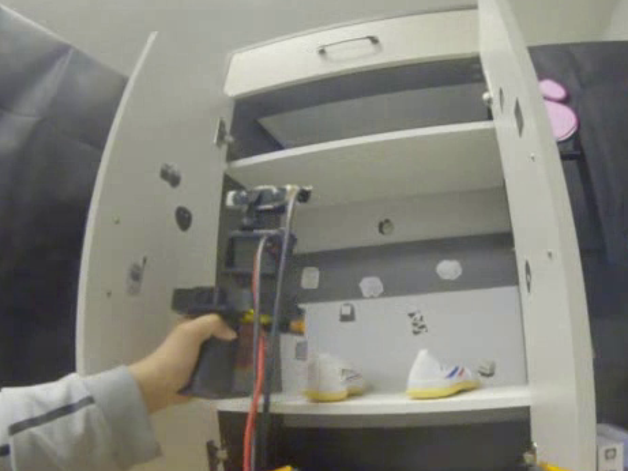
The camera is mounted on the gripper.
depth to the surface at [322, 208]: 0.974 m
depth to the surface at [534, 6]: 1.995 m
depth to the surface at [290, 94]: 0.799 m
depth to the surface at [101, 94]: 1.041 m
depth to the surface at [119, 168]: 0.522 m
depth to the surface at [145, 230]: 0.554 m
